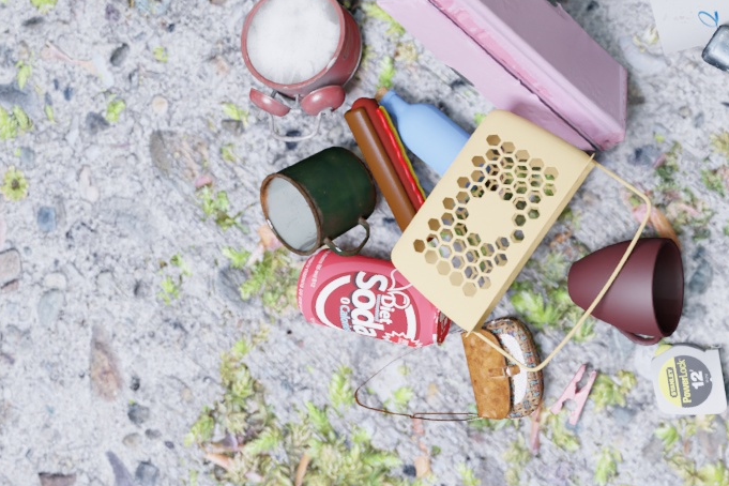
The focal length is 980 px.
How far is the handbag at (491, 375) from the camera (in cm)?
95.0
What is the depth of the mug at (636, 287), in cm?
88.9
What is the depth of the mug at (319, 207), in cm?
94.0
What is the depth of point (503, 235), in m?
0.782
